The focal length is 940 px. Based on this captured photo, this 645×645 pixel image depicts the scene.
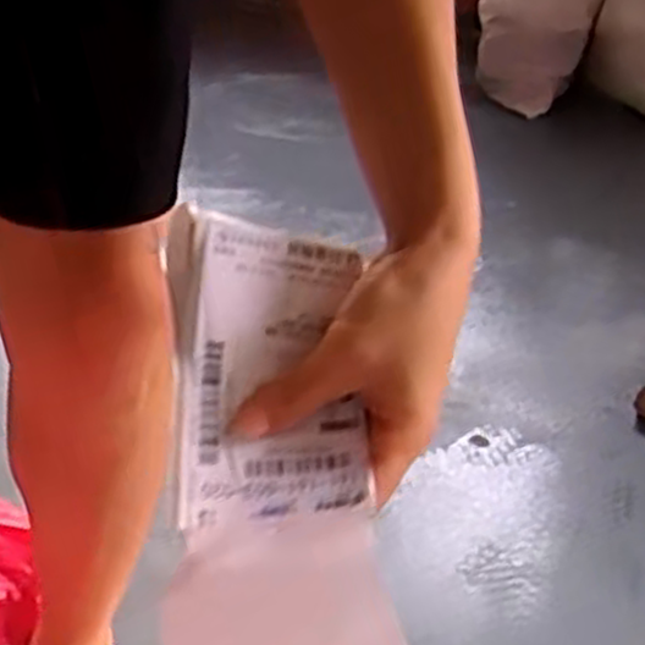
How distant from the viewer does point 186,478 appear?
39.3cm

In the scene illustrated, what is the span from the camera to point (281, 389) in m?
0.406

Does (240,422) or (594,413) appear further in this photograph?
(594,413)

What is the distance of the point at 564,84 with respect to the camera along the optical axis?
1985 millimetres

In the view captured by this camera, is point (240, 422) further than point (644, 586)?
No

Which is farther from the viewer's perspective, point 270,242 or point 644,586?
point 644,586

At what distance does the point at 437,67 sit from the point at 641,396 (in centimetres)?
75.8

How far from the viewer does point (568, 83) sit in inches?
77.85

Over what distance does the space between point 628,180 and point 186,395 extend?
170.0 centimetres

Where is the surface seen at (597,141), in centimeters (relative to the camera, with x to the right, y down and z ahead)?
(58.4, -38.1, 199.2)

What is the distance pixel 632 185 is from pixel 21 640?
1.538m

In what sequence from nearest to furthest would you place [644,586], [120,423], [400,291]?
[400,291]
[120,423]
[644,586]

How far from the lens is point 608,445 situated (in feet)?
3.470

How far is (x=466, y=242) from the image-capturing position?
401 millimetres

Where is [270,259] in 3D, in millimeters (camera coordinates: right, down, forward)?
(-21, -25, 415)

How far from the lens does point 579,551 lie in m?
0.890

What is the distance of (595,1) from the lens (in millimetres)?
1955

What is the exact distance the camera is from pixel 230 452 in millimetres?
399

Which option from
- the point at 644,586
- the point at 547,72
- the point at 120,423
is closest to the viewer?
the point at 120,423

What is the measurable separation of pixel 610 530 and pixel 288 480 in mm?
617

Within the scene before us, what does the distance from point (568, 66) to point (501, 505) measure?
1.270 meters

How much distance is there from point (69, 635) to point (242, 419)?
1.103 feet

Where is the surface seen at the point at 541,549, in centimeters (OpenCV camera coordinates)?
(21.7, 22.5, 89.7)
